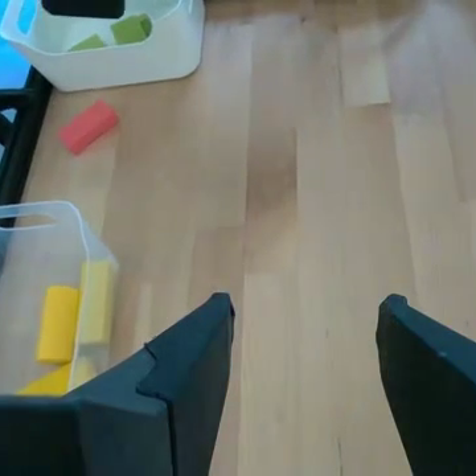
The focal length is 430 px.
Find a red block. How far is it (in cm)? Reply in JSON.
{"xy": [93, 123], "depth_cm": 47.9}
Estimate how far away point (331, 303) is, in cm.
35.0
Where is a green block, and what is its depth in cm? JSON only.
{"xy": [131, 28], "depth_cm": 48.0}
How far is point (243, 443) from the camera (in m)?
0.316
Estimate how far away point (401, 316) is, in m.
0.089
